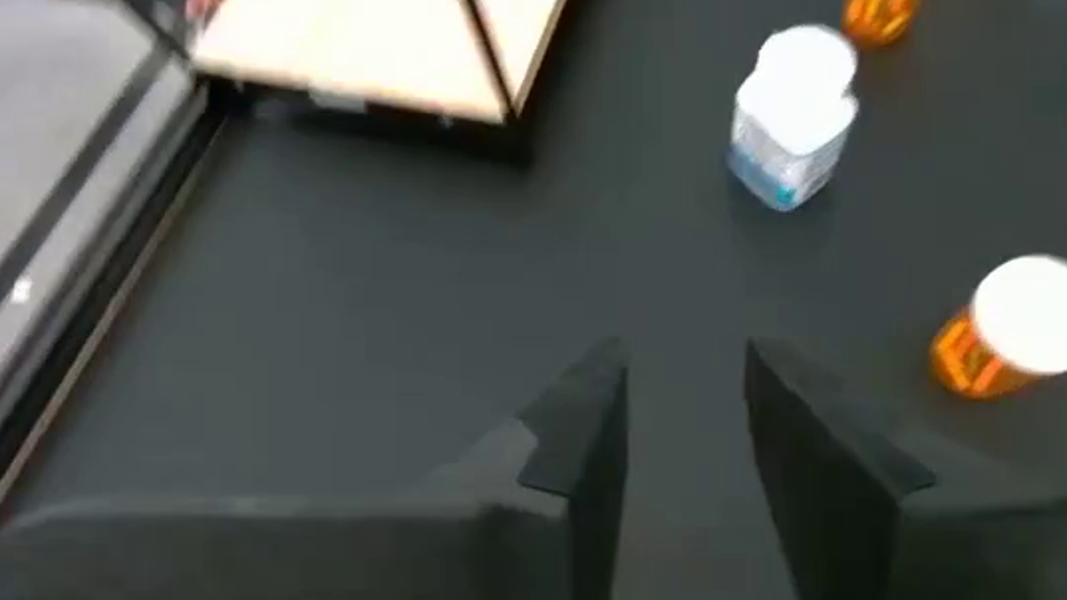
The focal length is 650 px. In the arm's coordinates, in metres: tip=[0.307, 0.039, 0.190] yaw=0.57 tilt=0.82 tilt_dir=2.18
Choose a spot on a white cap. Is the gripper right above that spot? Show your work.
White cap: at (1040, 304)
Going straight down, the gripper lands at: (667, 500)
Offset right in the image ≈ 0.143 m
Offset up in the image ≈ 0.060 m
Image right, in the arm's axes = (cos(yaw), sin(yaw)) = (cos(0.57), sin(0.57)) = (0.842, 0.540)
Image up, in the arm's axes = (-sin(yaw), cos(yaw)) = (-0.540, 0.842)
Move = offset right × image right + offset up × image up = 0.143 × (0.842, 0.540) + 0.060 × (-0.540, 0.842) = (0.088, 0.128) m
Goal = tip + move = (0.307, 0.039) + (0.088, 0.128) = (0.395, 0.167) m
Distance to move = √(0.088² + 0.128²) = 0.155 m
Lined up (within 0.02 m)? 0.155 ≥ 0.02, so no
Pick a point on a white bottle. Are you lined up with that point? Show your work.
White bottle: at (797, 102)
Going straight down, the gripper lands at: (667, 500)
Offset right in the image ≈ 0.060 m
Offset up in the image ≈ 0.151 m
Image right, in the arm's axes = (cos(yaw), sin(yaw)) = (cos(0.57), sin(0.57)) = (0.842, 0.540)
Image up, in the arm's axes = (-sin(yaw), cos(yaw)) = (-0.540, 0.842)
Move = offset right × image right + offset up × image up = 0.060 × (0.842, 0.540) + 0.151 × (-0.540, 0.842) = (-0.031, 0.160) m
Goal = tip + move = (0.307, 0.039) + (-0.031, 0.160) = (0.276, 0.199) m
Distance to move = √((-0.031)² + 0.160²) = 0.163 m
Lined up (within 0.02 m)? 0.163 ≥ 0.02, so no
